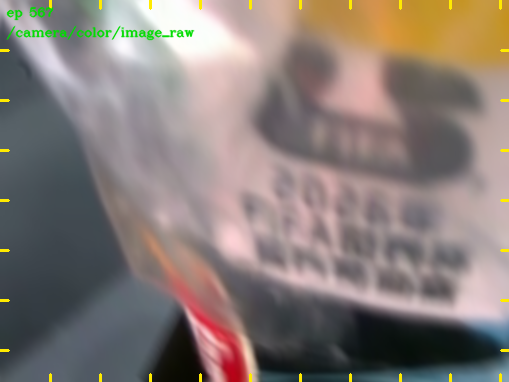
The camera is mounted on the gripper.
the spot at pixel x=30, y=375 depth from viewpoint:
0.27 m
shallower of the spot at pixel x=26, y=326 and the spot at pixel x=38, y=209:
The spot at pixel x=26, y=326
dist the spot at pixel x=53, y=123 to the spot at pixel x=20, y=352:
0.16 m
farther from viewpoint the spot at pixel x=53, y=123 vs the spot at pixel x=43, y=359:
The spot at pixel x=53, y=123
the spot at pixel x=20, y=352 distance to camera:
0.28 m
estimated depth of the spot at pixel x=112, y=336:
0.29 m
